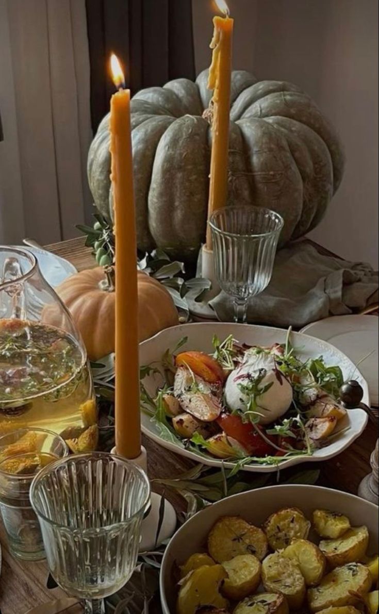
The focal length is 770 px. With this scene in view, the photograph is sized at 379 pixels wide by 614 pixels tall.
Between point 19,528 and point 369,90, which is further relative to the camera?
point 369,90

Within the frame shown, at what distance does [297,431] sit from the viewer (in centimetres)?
70

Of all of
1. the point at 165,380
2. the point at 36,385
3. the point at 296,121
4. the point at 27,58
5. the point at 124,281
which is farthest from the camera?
the point at 27,58

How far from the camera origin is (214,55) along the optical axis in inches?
34.3

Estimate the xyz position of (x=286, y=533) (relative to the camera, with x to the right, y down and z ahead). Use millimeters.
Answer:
(75, 174, 592)

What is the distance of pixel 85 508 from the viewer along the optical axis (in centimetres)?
57

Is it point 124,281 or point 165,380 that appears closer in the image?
point 124,281

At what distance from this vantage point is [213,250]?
2.97ft

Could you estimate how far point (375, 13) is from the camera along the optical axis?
1676mm

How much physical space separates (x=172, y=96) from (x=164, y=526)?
0.72 m

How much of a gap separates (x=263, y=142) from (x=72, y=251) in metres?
0.31

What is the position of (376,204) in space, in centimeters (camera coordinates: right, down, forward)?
(46, -25, 188)

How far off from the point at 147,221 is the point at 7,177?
2.22ft

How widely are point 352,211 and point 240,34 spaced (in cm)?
52

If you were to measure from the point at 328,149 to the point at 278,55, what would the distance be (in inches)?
34.6

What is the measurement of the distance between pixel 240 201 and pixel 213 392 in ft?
1.28

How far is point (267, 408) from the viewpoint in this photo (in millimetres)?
697

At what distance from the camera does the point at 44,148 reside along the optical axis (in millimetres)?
1665

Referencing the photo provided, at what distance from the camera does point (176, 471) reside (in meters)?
0.70

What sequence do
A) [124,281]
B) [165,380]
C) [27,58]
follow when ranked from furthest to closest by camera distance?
[27,58]
[165,380]
[124,281]

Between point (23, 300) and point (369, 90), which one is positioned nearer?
point (23, 300)

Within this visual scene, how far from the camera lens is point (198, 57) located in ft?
6.12

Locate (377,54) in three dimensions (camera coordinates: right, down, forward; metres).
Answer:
(0.42, -0.56, 1.71)
